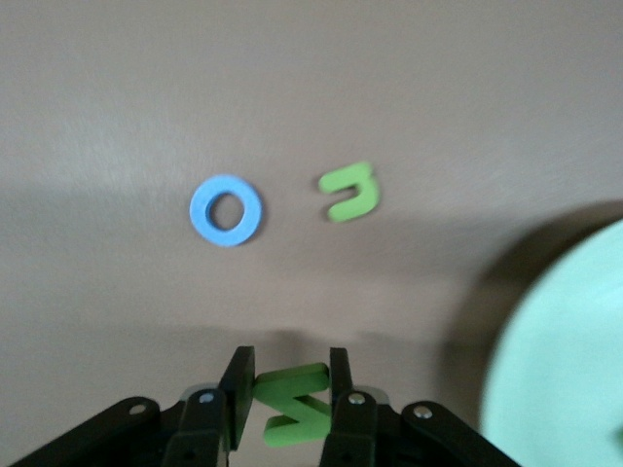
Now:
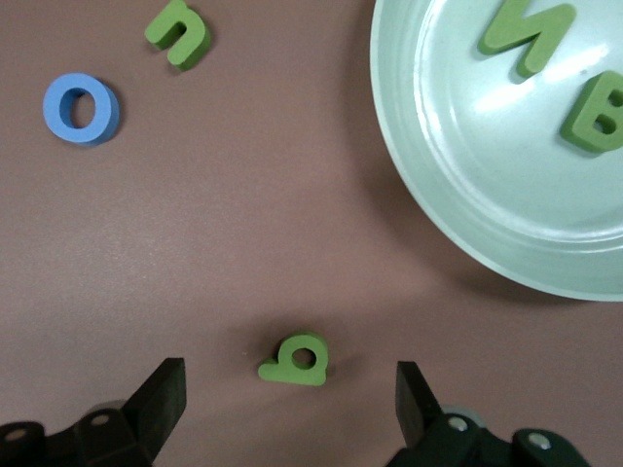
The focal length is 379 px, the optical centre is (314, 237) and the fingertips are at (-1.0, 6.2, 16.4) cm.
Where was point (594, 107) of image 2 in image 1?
out of view
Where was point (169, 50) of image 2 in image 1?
[335, 203]
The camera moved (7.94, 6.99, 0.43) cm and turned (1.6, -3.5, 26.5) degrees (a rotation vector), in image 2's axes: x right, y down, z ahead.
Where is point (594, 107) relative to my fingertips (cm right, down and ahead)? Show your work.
In image 1: out of view, so can't triangulate
Depth by eye ≈ 16.2 cm
Right of the camera = (x - centre x) × depth / focal length = (594 - 314) × 16.2 / 379 = 12.0 cm
Down from the camera = (y - centre y) × depth / focal length = (107 - 237) × 16.2 / 379 = -5.6 cm
Offset = (right, down, depth) - fingertips = (12.0, -5.6, 16.2) - (-1.0, 6.2, 16.4) = (13.0, -11.8, -0.2) cm
Is that point where the fingertips would close? no
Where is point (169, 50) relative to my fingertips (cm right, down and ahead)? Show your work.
In image 1: (335, 203)
Lens distortion: small
With the camera's turn undone = (335, 203) rotated by (-1.6, 3.5, -26.5) degrees = (342, 202)
Parallax in x = 342 - 169 = 173 px
Pixels from centre = 342 - 314 = 28 px
Depth = (focal length × move right - pixels from centre × move ahead) / parallax = (379 × 7.94 - 28 × 0.43) / 173 = (3009.26 - 12.04) / 173 = 2997.22 / 173 = 17.3 cm
Right of the camera ≈ -6.7 cm
Down from the camera ≈ -8.7 cm
Offset = (right, down, depth) - fingertips = (-6.7, -8.7, 17.3) - (-1.0, 6.2, 16.4) = (-5.7, -14.9, 0.9) cm
Is that point where the fingertips would close? no
